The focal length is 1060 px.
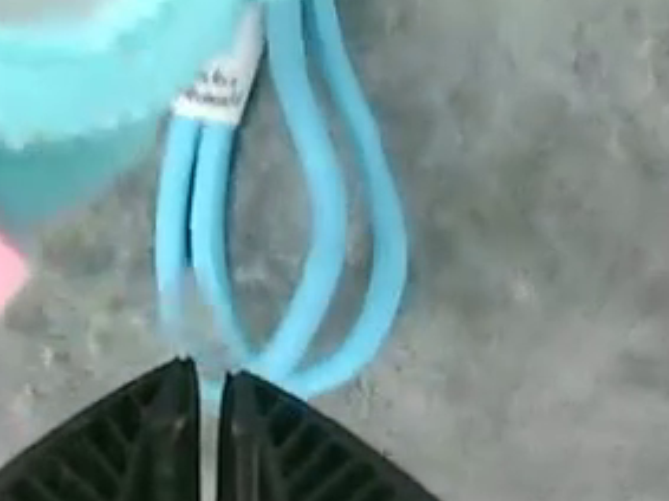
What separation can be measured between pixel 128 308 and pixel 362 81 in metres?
0.059

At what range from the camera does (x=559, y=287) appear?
0.200 meters

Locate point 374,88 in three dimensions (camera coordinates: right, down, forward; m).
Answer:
(0.007, -0.029, 0.187)

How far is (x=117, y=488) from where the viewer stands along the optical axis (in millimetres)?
108

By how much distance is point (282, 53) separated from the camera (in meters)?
0.183

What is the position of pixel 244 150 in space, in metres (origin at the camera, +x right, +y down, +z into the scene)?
(-0.016, -0.018, 0.189)

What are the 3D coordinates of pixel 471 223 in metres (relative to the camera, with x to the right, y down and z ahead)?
(0.025, -0.005, 0.195)

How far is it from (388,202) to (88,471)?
0.094 meters

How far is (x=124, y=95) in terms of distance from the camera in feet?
0.332

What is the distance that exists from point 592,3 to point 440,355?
0.227 feet

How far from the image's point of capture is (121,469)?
0.368ft

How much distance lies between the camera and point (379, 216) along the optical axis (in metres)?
0.192

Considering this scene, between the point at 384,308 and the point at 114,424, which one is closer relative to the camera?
the point at 114,424

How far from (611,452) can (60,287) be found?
11.0 cm

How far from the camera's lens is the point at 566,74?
7.46 inches

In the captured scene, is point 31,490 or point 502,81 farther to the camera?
point 502,81

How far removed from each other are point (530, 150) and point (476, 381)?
4.5 cm

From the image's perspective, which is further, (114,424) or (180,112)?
(180,112)

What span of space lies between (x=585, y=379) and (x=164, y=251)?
8.3 cm

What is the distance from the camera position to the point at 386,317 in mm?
199

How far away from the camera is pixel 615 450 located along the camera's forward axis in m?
0.210
